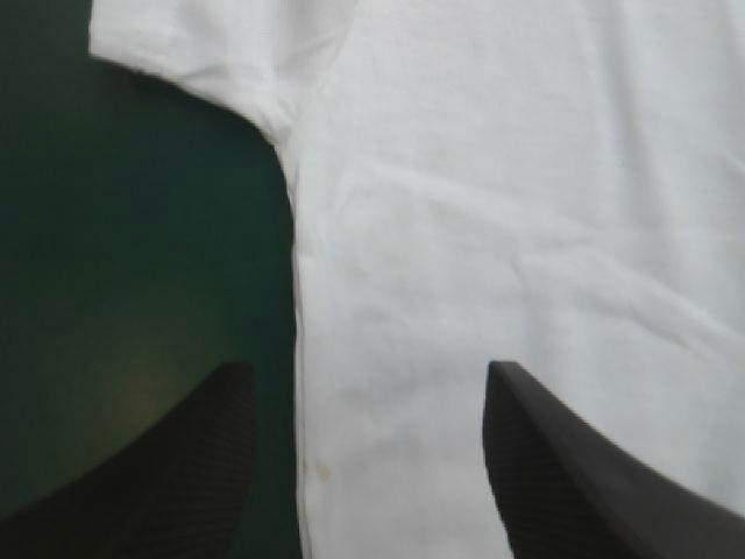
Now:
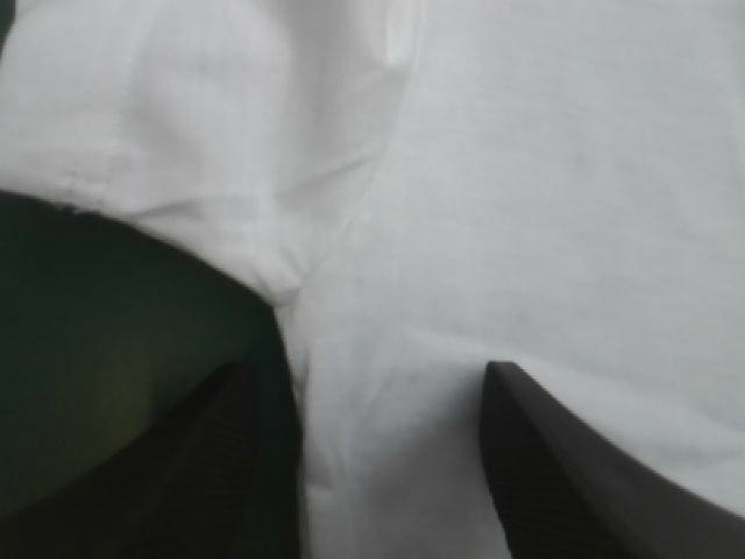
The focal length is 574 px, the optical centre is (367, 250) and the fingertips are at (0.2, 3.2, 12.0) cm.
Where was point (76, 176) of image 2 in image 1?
[147, 49]
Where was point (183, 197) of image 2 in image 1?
[215, 64]
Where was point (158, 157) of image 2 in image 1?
[199, 38]
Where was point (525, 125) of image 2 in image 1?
[442, 28]
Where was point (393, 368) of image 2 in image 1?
[354, 184]
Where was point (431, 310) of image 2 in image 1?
[380, 146]
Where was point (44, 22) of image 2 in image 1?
out of view
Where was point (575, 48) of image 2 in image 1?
out of view
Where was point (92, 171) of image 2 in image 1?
[157, 46]
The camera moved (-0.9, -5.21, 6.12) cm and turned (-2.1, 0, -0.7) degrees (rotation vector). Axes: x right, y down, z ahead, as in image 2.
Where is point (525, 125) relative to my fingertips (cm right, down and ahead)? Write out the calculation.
In image 1: (442, 28)
Lens distortion: small
Corrected for the turn = (442, 28) rotated by (2.1, 0, 0.7) degrees = (446, 4)
Shift in y = 4 - 125 = -121 px
Pixels from centre = 4 - 250 = -246 px
Depth = (focal length * move down - pixels from centre * move ahead) / shift = (574 * (-5.21) - (-246) * 6.12) / (-121) = (-2990.54 - (-1505.52)) / (-121) = -1485.02 / (-121) = 12.3 cm
Right of the camera = (x - centre x) * depth / focal length = (525 - 367) * 12.3 / 574 = 3.4 cm
Down from the camera = (y - centre y) * depth / focal length = (125 - 250) * 12.3 / 574 = -2.7 cm
Offset = (right, down, depth) - fingertips = (3.4, -2.7, 12.3) - (0.2, 3.2, 12.0) = (3.2, -5.9, 0.3) cm
If I closed now, would that point be between the fingertips? no
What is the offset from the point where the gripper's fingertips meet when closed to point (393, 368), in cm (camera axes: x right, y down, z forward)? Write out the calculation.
In image 1: (354, 184)
Lens distortion: small
Corrected for the turn = (354, 184) rotated by (2.1, 0, 0.7) degrees = (355, 162)
Shift in y = 162 - 368 = -206 px
Pixels from centre = 162 - 250 = -88 px
Depth = (focal length * move down - pixels from centre * move ahead) / shift = (574 * (-5.21) - (-88) * 6.12) / (-206) = (-2990.54 - (-538.56)) / (-206) = -2451.98 / (-206) = 11.9 cm
Right of the camera = (x - centre x) * depth / focal length = (393 - 367) * 11.9 / 574 = 0.5 cm
Down from the camera = (y - centre y) * depth / focal length = (368 - 250) * 11.9 / 574 = 2.4 cm
Offset = (right, down, depth) - fingertips = (0.5, 2.4, 11.9) - (0.2, 3.2, 12.0) = (0.3, -0.8, -0.1) cm
If I closed now, would that point be between the fingertips? yes
